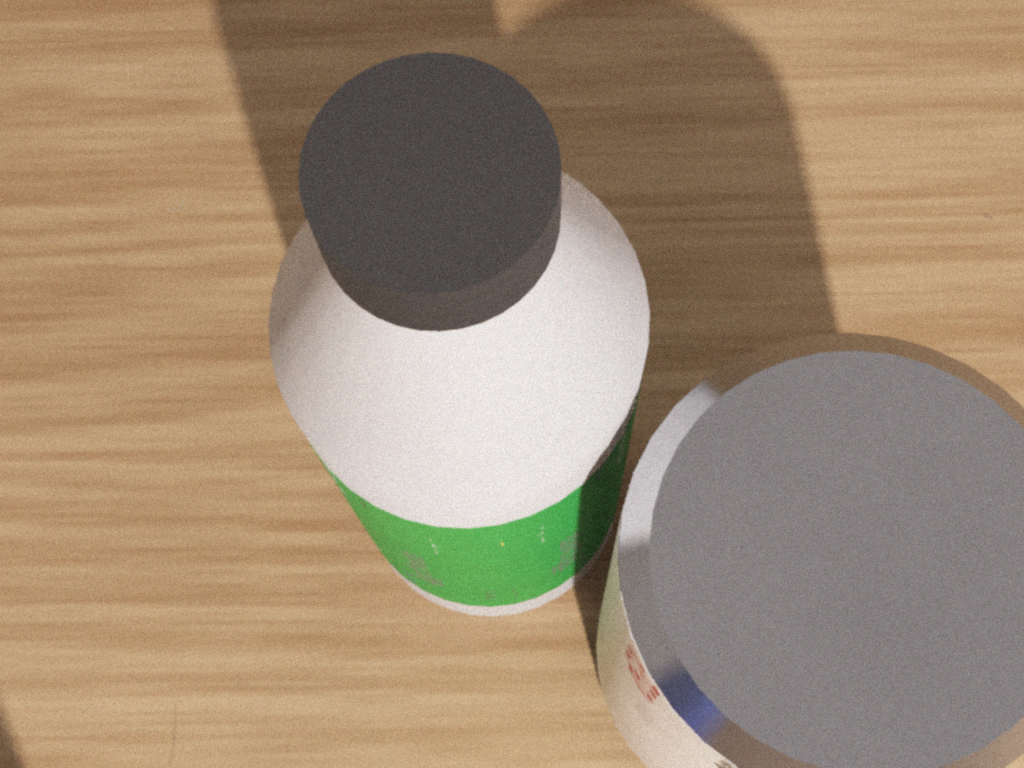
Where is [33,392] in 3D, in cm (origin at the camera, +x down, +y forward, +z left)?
(0.2, 33.6, 11.0)

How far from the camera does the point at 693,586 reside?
0.647 feet

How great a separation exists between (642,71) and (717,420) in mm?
172

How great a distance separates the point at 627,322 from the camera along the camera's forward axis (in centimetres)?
20.6

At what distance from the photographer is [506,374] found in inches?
7.40

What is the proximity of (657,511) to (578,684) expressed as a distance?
0.123 meters

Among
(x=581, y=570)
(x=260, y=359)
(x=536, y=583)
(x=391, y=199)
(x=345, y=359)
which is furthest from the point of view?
(x=260, y=359)

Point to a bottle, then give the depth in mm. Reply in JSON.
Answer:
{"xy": [460, 333], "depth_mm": 180}

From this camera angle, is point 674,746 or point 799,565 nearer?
point 799,565

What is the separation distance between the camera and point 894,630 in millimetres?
195

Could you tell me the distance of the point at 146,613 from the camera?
0.321 m

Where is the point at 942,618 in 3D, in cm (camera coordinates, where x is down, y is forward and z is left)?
(3.1, 19.5, -5.7)

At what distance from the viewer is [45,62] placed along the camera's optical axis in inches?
14.20

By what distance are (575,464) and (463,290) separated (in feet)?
0.173

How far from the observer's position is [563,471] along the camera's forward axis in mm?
207

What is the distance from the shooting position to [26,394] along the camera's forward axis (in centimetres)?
33.6

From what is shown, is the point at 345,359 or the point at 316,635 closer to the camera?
the point at 345,359

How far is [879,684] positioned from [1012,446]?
0.125 feet
